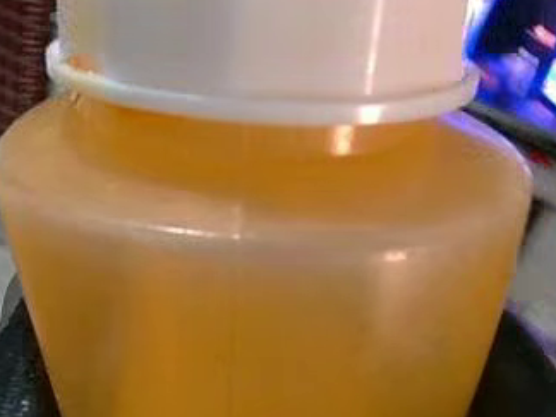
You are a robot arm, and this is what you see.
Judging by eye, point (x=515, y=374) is 6.6 centimeters from the camera.
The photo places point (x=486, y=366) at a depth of 6.8 centimeters.
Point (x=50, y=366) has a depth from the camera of 6.0 centimeters.
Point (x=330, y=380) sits 5.7 centimeters from the camera.
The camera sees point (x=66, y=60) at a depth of 6.2 centimeters.
